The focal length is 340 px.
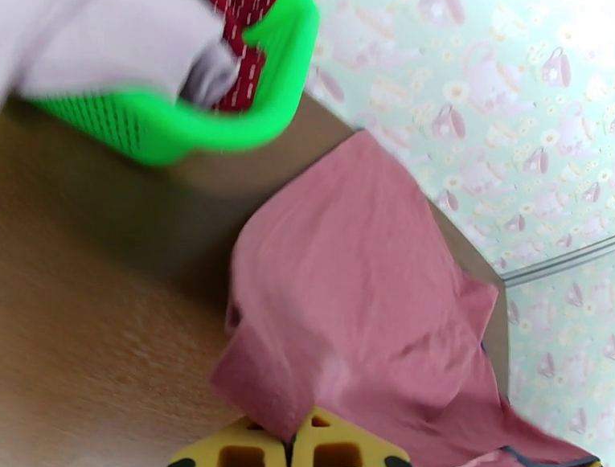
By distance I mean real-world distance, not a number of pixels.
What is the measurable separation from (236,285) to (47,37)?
0.199 m

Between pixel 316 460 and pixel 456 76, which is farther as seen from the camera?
pixel 456 76

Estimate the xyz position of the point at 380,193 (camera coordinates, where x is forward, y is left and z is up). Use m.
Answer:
(0.414, -0.091, 0.050)

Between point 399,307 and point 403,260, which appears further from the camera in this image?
point 403,260

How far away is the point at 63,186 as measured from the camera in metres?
0.170

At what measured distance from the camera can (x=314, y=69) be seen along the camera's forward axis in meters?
0.387

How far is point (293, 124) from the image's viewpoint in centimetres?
34.1

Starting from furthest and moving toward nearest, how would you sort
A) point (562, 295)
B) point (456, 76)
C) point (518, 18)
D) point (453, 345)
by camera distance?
point (562, 295), point (453, 345), point (456, 76), point (518, 18)

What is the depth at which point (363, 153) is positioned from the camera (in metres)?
0.422

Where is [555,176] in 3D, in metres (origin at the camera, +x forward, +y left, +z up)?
(0.468, -0.444, 0.106)

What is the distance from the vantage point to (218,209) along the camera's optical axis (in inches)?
9.77

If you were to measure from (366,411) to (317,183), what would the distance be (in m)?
0.226

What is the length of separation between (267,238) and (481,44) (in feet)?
1.107

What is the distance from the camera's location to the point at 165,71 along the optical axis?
0.453 ft

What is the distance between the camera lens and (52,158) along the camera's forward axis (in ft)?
0.548

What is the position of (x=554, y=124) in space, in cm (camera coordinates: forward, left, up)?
(38.1, -37.6, 16.8)

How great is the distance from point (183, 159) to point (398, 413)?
12.37 inches

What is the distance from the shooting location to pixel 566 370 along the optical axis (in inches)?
22.64

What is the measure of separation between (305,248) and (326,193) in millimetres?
73

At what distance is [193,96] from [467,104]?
37.0cm

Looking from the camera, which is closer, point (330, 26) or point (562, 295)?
point (330, 26)

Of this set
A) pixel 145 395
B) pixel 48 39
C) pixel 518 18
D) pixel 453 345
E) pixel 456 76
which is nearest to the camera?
pixel 48 39

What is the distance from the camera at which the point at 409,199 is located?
462 mm
